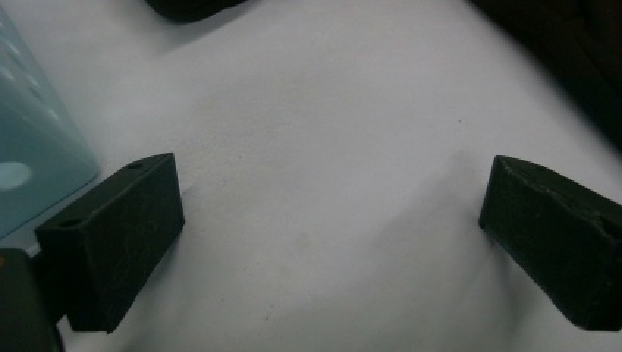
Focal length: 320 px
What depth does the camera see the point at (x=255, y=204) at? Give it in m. 0.097 meters
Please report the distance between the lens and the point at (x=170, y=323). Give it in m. 0.082 meters
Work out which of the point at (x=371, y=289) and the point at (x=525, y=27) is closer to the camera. the point at (x=371, y=289)
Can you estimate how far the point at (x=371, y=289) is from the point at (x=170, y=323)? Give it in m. 0.054 meters
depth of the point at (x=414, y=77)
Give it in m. 0.123 meters
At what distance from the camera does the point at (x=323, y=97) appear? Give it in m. 0.116 meters
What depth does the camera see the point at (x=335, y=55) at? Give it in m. 0.125 meters
